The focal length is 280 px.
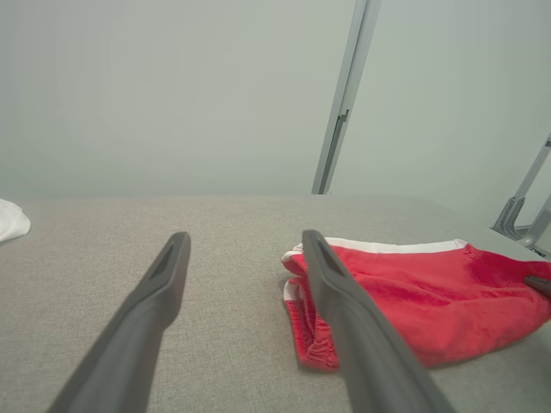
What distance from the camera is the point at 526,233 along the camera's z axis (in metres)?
1.332

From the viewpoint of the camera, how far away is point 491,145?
43.37 inches

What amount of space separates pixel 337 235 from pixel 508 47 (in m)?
0.981

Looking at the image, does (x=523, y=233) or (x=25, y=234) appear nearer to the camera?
(x=25, y=234)

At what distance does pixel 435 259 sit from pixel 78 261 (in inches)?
16.34

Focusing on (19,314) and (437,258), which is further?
(437,258)

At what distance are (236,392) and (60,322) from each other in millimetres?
150

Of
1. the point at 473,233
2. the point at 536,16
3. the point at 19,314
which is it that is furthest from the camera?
the point at 536,16

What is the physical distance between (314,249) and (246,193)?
0.746m

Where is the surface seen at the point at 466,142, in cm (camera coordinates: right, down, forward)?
(67.2, -22.6, 104.7)

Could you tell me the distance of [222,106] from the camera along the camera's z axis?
27.49 inches

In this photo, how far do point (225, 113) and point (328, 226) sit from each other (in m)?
0.431

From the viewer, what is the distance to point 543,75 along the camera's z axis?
102.7 cm

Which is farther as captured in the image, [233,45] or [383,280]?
[233,45]

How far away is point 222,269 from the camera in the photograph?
29.6cm

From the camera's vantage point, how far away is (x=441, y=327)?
246 mm

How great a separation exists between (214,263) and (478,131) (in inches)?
44.21

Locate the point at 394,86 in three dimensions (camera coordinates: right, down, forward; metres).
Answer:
(0.341, -0.344, 0.849)

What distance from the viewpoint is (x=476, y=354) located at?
0.809ft

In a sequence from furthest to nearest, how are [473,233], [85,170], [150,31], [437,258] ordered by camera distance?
[85,170]
[150,31]
[473,233]
[437,258]

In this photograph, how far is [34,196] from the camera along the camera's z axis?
0.619m

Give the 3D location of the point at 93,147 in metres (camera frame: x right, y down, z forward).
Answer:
(-0.423, -0.140, 0.626)

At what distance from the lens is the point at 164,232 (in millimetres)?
341
